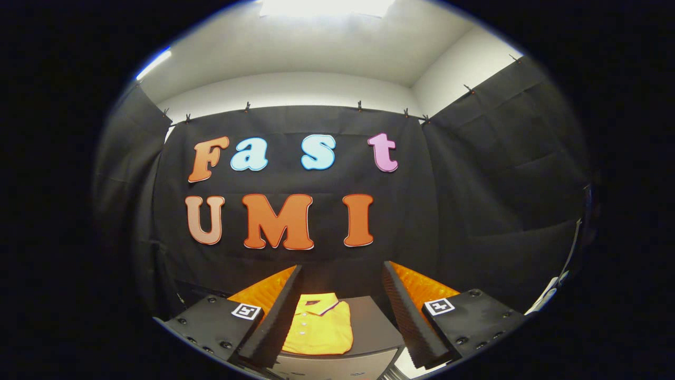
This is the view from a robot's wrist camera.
Could you work out the distance between the spot at pixel (430, 86) and the dark bench at (377, 324)?

~88.2 inches

depth of the dark bench at (377, 324)

~13.5 inches

Hey, which is nearer the camera, the spot at pixel (211, 107) or the spot at pixel (430, 86)?

the spot at pixel (211, 107)

Less than 20 inches between the lens and the spot at pixel (326, 67)?

no

In terms of distance from the camera, does the spot at pixel (362, 224) exceed the spot at pixel (345, 82)?

no

